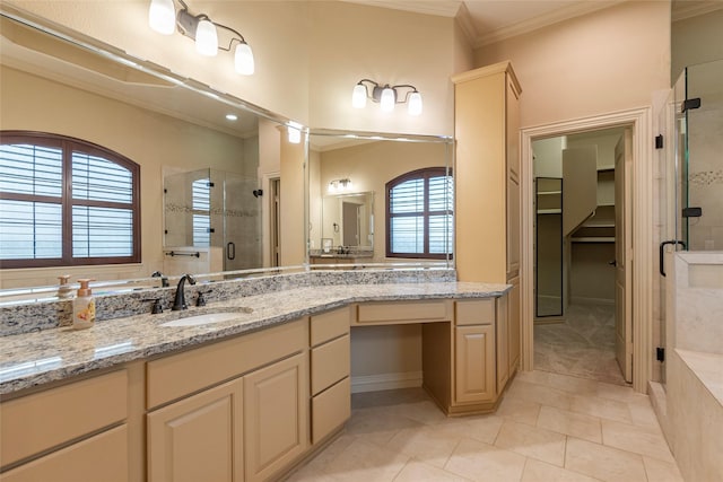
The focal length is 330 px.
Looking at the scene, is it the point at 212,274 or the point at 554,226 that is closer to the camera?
the point at 212,274

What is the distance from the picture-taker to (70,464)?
0.92 metres

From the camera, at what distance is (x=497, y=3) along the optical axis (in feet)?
8.59

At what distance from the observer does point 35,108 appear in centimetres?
126

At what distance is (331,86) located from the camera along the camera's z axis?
251 centimetres

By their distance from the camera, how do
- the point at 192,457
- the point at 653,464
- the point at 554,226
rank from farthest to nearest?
the point at 554,226 → the point at 653,464 → the point at 192,457

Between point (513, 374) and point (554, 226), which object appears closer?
point (513, 374)

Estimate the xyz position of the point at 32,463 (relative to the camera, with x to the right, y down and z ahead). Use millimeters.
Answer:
(-850, 575, 854)

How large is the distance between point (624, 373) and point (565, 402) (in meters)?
0.75

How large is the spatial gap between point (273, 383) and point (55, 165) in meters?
1.26

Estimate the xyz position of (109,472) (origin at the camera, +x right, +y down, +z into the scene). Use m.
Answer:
(-0.76, 0.70, 1.00)

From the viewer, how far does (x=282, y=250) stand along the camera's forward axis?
2.33 metres

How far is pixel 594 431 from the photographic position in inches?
78.7

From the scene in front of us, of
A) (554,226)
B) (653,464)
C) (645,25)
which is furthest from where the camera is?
(554,226)

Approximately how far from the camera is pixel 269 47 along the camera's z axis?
86.7 inches

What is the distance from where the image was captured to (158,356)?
44.1 inches

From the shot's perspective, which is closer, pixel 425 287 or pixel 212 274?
pixel 212 274

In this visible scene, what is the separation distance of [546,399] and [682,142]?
77.2 inches

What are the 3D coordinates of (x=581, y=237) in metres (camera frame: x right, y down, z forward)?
(3.63, -0.06, 5.46)

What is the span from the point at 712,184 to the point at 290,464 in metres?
3.26

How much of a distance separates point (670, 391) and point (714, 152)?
170 cm

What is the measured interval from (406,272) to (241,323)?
1.51 meters

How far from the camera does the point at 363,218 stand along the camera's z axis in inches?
102
